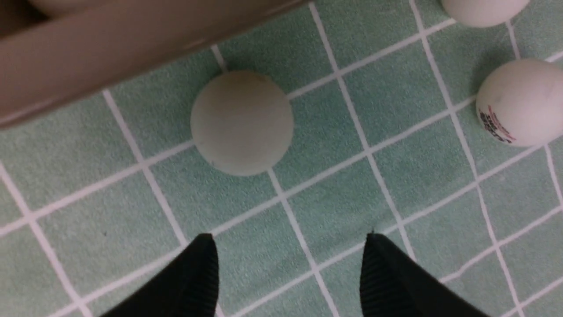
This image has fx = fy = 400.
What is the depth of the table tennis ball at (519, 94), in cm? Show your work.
Physical size ≈ 3.9 cm
Endpoints: (519, 60), (519, 146)
Size in pixels = 146 − 60 = 86 px
Distance = focal length × physical size / size in pixels = 400 × 3.9 / 86 = 18.1 cm
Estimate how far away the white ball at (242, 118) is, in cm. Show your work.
Physical size ≈ 3.9 cm
Endpoints: (242, 71), (242, 175)
Size in pixels = 175 − 71 = 104 px
Distance = focal length × physical size / size in pixels = 400 × 3.9 / 104 = 15.0 cm
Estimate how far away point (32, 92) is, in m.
0.076
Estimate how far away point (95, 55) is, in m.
0.077
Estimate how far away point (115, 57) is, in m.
0.078
